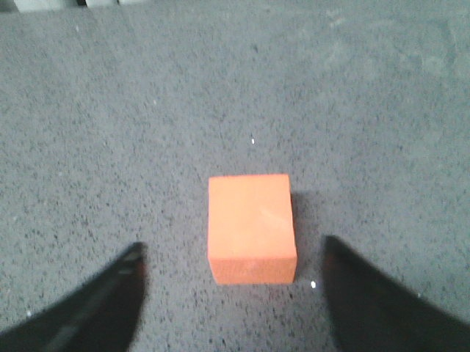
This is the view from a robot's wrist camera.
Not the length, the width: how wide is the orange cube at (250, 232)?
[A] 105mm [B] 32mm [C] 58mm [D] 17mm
C

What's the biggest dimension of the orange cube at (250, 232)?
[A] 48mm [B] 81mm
B

